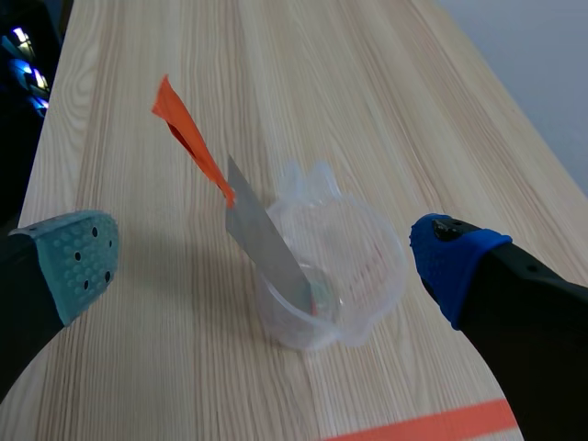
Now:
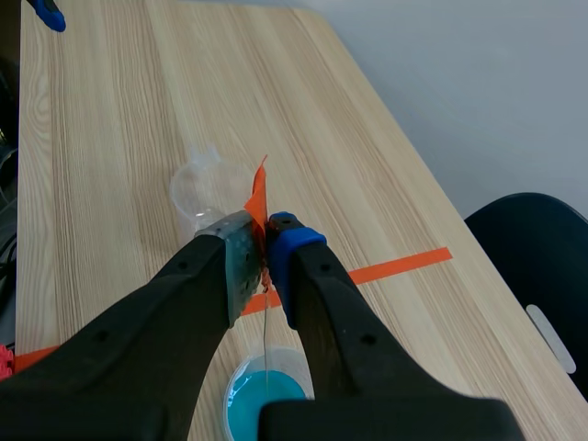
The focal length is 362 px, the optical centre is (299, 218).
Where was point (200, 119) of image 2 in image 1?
[292, 123]
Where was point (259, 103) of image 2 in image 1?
[371, 108]
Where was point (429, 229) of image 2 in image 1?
out of view
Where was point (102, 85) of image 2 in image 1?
[166, 64]
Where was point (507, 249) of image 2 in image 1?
out of view
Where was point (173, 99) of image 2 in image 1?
[257, 91]
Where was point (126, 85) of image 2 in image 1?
[197, 67]
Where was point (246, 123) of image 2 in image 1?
[354, 134]
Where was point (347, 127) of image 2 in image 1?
[490, 153]
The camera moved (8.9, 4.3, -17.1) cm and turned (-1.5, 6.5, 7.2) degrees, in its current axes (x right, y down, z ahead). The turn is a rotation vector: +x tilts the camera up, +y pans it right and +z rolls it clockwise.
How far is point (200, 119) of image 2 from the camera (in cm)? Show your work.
In image 1: (292, 123)
Lens distortion: small
Without the rotation = (292, 123) rotated by (1.5, -6.5, -7.2) degrees = (238, 116)
Disparity in x = 238 - 200 = 38 px
Pixels from centre = 238 - 299 = -61 px
Depth = (focal length * move right - pixels from centre * move ahead) / disparity = (362 * 8.9 - (-61) * (-17.1)) / 38 = (3221.8 - 1043.1) / 38 = 2178.7 / 38 = 57.3 cm
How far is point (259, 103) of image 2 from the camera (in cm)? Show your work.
In image 1: (371, 108)
Lens distortion: small
Without the rotation = (371, 108) rotated by (1.5, -6.5, -7.2) degrees = (315, 94)
Disparity in x = 315 - 259 = 56 px
Pixels from centre = 315 - 299 = 16 px
Depth = (focal length * move right - pixels from centre * move ahead) / disparity = (362 * 8.9 - 16 * (-17.1)) / 56 = (3221.8 - (-273.6)) / 56 = 3495.4 / 56 = 62.4 cm
